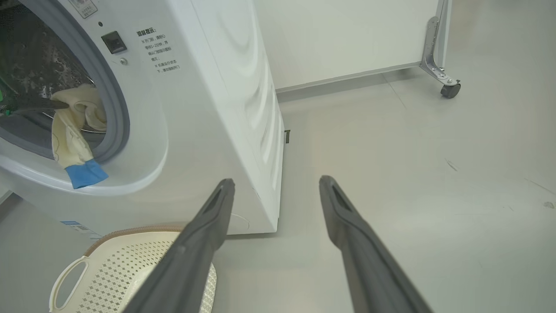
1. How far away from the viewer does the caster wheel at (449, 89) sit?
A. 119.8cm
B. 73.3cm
B. 73.3cm
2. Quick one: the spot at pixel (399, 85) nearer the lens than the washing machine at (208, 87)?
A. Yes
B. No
B. No
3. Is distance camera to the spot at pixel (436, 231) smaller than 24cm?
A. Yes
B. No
B. No
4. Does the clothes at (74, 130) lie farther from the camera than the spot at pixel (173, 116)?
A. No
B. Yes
B. Yes
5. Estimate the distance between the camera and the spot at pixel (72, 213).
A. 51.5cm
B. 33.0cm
A. 51.5cm
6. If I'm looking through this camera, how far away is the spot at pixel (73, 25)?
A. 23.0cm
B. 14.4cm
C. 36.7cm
A. 23.0cm
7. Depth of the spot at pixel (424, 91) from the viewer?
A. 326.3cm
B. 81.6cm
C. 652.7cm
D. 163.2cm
B. 81.6cm
